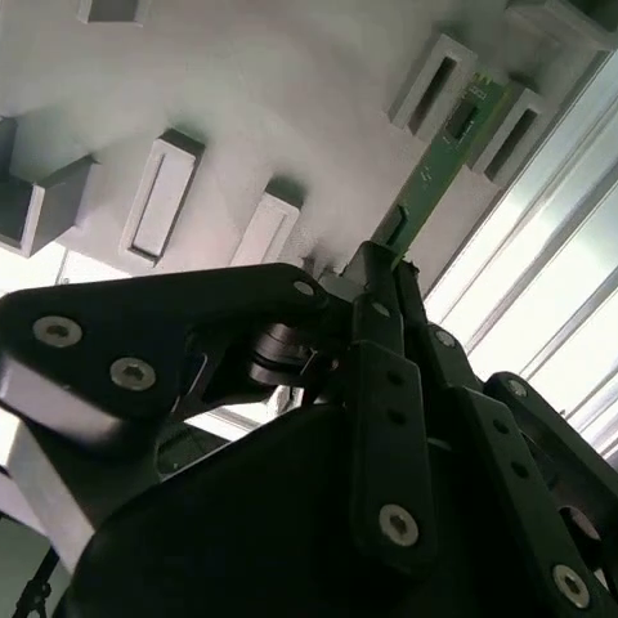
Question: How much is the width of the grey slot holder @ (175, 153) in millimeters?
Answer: 18 mm

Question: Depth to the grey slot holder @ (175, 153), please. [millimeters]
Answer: 207 mm

